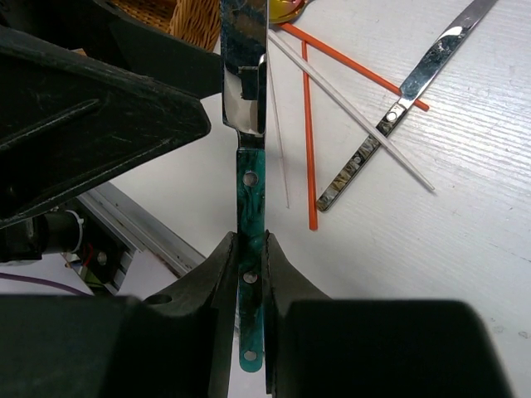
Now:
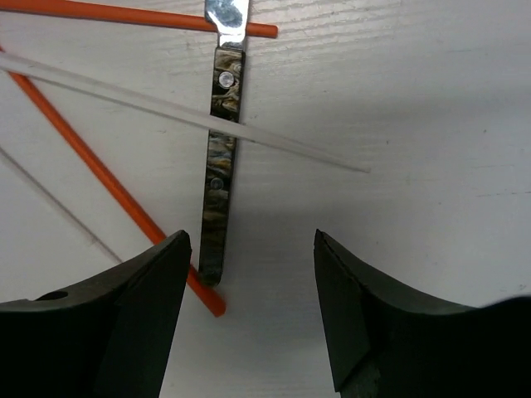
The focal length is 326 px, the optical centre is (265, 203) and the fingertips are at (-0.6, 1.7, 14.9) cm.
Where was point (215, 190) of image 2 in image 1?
[354, 162]
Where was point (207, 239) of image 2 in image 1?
[334, 184]
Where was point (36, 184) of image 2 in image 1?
[276, 120]
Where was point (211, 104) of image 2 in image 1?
[378, 123]
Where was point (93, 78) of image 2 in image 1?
[336, 89]
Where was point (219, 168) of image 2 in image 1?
[362, 153]
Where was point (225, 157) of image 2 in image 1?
[368, 150]
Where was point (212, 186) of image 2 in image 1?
[354, 160]
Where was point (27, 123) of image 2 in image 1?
[294, 94]
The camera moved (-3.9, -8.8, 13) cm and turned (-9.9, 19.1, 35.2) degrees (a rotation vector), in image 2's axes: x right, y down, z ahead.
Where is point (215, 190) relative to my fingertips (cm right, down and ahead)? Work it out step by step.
Match in image 1: (354, 162)
Lens distortion: small
Without the rotation = (354, 162) rotated by (9.9, -19.1, -35.2) degrees = (193, 95)
Disparity in y = 95 - 190 = -95 px
Pixels from centre = 95 - 203 = -108 px
Depth = (focal length × move down - pixels from centre × move ahead) / disparity = (326 × (-8.8) - (-108) × 13) / (-95) = (-2868.8 - (-1404)) / (-95) = -1464.8 / (-95) = 15.4 cm
Right of the camera = (x - centre x) × depth / focal length = (215 - 265) × 15.4 / 326 = -2.4 cm
Down from the camera = (y - centre y) × depth / focal length = (190 - 203) × 15.4 / 326 = -0.6 cm
From the fingertips = (right, down, depth) - fingertips = (-2.4, -0.6, 15.4) - (-0.6, 1.7, 14.9) = (-1.8, -2.3, 0.5) cm
Between the fingers? no
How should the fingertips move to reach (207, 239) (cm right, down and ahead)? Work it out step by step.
Match in image 1: (334, 184)
Lens distortion: small
Without the rotation = (334, 184) rotated by (9.9, -19.1, -35.2) degrees = (189, 125)
Disparity in y = 125 - 239 = -114 px
Pixels from centre = 125 - 203 = -78 px
Depth = (focal length × move down - pixels from centre × move ahead) / disparity = (326 × (-8.8) - (-78) × 13) / (-114) = (-2868.8 - (-1014)) / (-114) = -1854.8 / (-114) = 16.3 cm
Right of the camera = (x - centre x) × depth / focal length = (207 - 265) × 16.3 / 326 = -2.9 cm
Down from the camera = (y - centre y) × depth / focal length = (239 - 203) × 16.3 / 326 = 1.8 cm
From the fingertips = (right, down, depth) - fingertips = (-2.9, 1.8, 16.3) - (-0.6, 1.7, 14.9) = (-2.3, 0.1, 1.4) cm
Between the fingers? maybe
